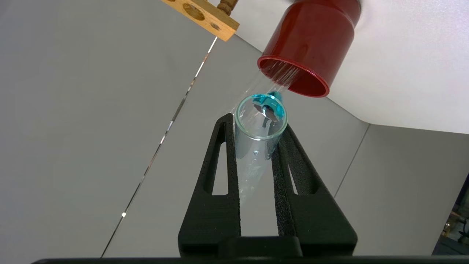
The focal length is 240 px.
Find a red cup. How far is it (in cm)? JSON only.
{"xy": [311, 39], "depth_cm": 21.7}
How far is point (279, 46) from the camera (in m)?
0.23
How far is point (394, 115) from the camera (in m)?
0.43
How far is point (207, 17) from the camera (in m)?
0.22
